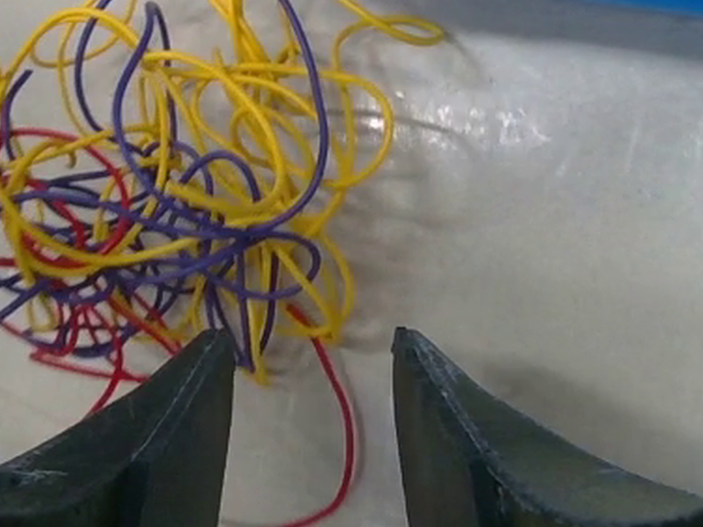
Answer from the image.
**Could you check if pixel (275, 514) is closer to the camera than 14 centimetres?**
no

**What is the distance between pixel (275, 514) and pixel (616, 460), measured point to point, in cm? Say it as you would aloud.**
nine centimetres

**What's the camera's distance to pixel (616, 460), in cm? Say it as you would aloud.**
seventeen centimetres

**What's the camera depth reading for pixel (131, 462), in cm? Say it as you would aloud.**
eight centimetres

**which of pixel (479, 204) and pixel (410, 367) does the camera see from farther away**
pixel (479, 204)

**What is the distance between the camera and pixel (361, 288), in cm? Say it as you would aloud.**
nineteen centimetres

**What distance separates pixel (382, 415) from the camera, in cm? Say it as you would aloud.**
nineteen centimetres

